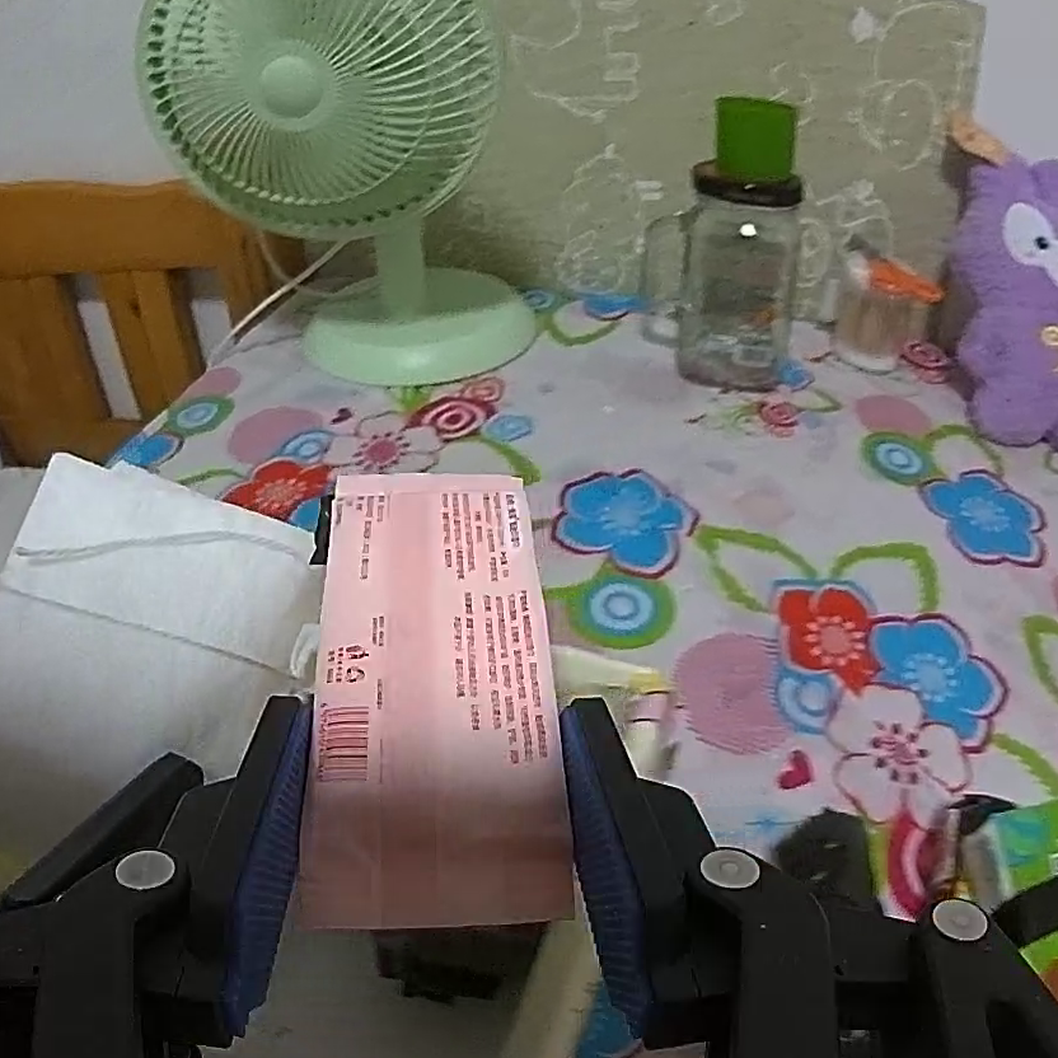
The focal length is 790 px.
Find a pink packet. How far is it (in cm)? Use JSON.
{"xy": [436, 785], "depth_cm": 10.9}
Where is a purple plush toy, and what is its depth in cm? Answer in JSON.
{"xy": [1037, 262], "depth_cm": 38.3}
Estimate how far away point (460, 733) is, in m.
0.115
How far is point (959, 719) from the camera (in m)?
0.270
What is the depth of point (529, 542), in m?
0.145
